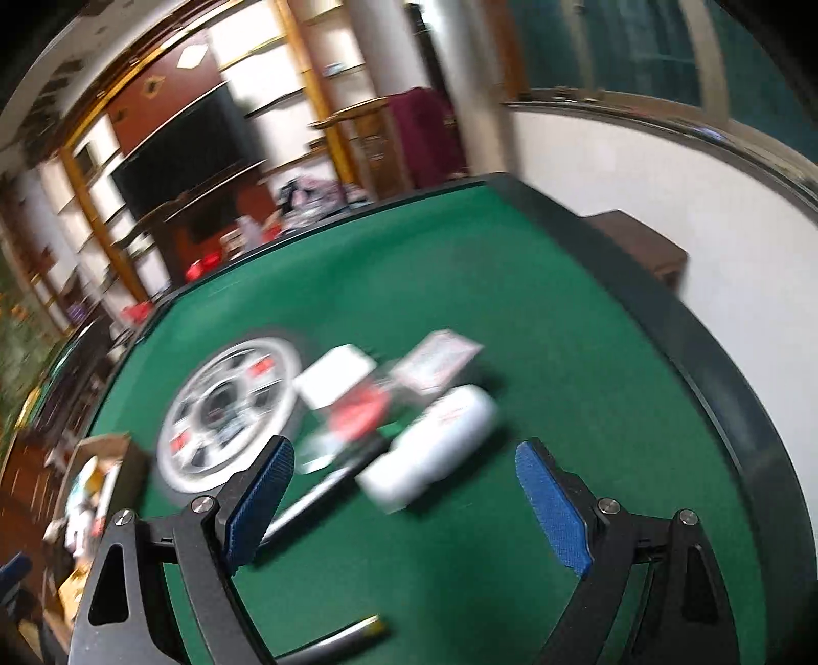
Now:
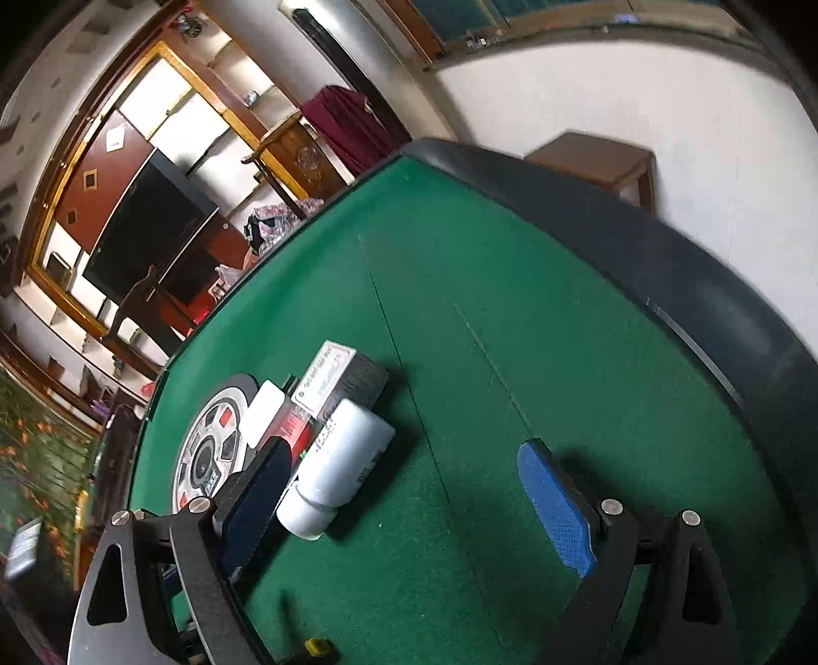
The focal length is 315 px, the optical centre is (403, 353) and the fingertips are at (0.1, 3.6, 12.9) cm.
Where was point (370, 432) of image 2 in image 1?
[487, 420]
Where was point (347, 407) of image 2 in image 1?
[473, 393]
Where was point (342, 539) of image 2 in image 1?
[422, 515]
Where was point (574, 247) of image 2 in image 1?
[635, 316]
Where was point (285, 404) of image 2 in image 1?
[372, 374]
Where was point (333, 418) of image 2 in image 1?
[445, 399]
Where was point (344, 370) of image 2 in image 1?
[469, 360]
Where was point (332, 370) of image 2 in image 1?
[452, 356]
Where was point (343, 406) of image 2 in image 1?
[466, 390]
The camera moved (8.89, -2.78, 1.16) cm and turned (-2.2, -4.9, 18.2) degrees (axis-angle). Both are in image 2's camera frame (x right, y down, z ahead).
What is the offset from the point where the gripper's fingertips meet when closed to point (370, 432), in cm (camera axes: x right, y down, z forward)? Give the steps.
In image 1: (487, 420)
Lens distortion: small
With the camera's turn undone = (487, 420) rotated by (2.2, 4.9, -18.2) degrees = (531, 375)
Disparity in x = 531 - 370 = 161 px
Pixels from centre = 531 - 403 = 128 px
Depth = (focal length × move right - pixels from centre × move ahead) / disparity = (315 × 8.89 - 128 × 1.16) / 161 = (2800.35 - 148.48) / 161 = 2651.87 / 161 = 16.5 cm
Right of the camera ≈ -1.8 cm
Down from the camera ≈ 4.3 cm
From the fingertips = (right, down, depth) - fingertips = (-1.8, 4.3, 16.5) - (0.1, 3.6, 12.9) = (-1.9, 0.7, 3.6) cm
Between the fingers? no
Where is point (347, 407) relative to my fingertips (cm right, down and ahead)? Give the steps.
In image 1: (473, 393)
Lens distortion: small
With the camera's turn undone = (473, 393) rotated by (2.2, 4.9, -18.2) degrees = (509, 353)
Disparity in x = 509 - 347 = 162 px
Pixels from centre = 509 - 403 = 106 px
Depth = (focal length × move right - pixels from centre × move ahead) / disparity = (315 × 8.89 - 106 × 1.16) / 162 = (2800.35 - 122.96) / 162 = 2677.39 / 162 = 16.5 cm
Right of the camera = (x - centre x) × depth / focal length = (347 - 403) × 16.5 / 315 = -2.9 cm
Down from the camera = (y - centre y) × depth / focal length = (407 - 353) × 16.5 / 315 = 2.8 cm
From the fingertips = (right, down, depth) - fingertips = (-2.9, 2.8, 16.5) - (0.1, 3.6, 12.9) = (-3.0, -0.8, 3.6) cm
Between the fingers? no
